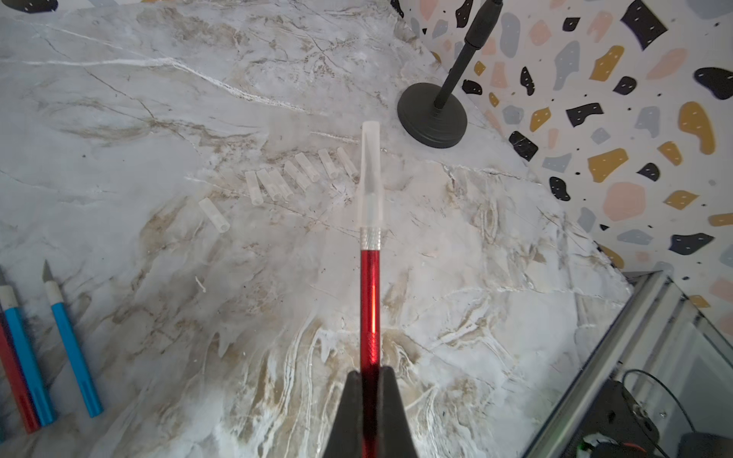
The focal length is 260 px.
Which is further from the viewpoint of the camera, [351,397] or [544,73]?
[544,73]

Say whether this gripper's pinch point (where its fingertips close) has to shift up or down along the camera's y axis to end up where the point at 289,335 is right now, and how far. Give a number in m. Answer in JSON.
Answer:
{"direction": "down", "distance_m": 0.039}

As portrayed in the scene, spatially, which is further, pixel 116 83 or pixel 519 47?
pixel 519 47

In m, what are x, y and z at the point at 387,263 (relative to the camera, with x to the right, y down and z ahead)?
(0.030, 0.029, 0.306)

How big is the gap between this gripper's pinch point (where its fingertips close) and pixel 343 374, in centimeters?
17.5

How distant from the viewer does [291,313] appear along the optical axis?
10.27 inches

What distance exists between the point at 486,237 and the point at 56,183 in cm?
48.6

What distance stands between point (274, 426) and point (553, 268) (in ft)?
1.280

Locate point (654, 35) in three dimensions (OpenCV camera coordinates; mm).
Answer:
(369, -240, 327)

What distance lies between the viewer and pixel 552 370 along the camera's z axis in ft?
1.007

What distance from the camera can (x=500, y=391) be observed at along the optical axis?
0.283 meters

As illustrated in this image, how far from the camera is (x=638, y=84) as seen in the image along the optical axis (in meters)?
0.354

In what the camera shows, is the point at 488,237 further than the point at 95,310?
Yes

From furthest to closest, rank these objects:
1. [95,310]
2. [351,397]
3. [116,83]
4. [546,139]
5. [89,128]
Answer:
1. [546,139]
2. [116,83]
3. [89,128]
4. [95,310]
5. [351,397]

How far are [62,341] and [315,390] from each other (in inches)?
8.41

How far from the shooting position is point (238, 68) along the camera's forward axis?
1.181ft

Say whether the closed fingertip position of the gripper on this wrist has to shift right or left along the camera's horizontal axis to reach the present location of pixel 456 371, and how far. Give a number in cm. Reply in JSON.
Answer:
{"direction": "right", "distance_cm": 10.2}

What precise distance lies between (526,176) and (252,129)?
41.9cm

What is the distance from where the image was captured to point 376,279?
9.9 cm

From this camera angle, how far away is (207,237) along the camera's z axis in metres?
0.268

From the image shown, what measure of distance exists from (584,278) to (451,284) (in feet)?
0.712

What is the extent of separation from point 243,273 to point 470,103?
1.462 ft

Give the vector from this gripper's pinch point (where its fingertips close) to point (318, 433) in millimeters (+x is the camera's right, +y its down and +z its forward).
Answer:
(-39, 113, 135)

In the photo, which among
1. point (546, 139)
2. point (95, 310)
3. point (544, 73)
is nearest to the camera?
point (95, 310)

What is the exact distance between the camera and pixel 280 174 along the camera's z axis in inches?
12.10

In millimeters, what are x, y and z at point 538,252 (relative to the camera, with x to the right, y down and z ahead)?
(252, 19, 367)

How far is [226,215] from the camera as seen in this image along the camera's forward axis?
0.282 metres
